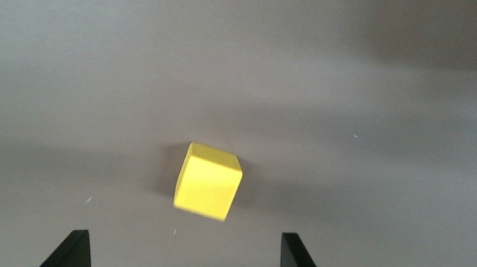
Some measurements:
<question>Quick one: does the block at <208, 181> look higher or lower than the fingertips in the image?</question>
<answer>higher</answer>
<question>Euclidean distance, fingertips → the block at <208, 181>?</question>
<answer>127mm</answer>
